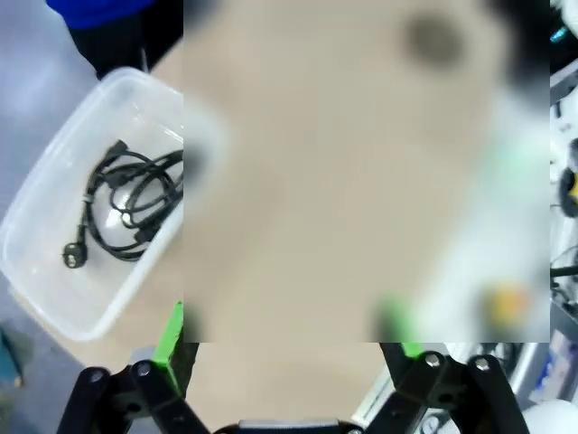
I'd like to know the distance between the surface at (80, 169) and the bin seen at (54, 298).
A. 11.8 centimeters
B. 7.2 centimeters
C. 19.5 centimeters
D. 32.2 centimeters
C
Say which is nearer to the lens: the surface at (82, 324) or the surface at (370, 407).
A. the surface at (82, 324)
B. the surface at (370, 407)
A
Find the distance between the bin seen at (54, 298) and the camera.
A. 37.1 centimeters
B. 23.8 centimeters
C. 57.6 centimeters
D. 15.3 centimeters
A
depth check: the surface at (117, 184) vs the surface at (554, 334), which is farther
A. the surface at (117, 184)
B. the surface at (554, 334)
B
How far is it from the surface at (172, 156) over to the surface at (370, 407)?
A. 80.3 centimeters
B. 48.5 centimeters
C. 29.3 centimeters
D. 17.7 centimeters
B
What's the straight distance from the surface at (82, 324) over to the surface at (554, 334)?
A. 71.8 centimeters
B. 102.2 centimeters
B
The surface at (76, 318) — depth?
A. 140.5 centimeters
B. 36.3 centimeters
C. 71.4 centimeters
B
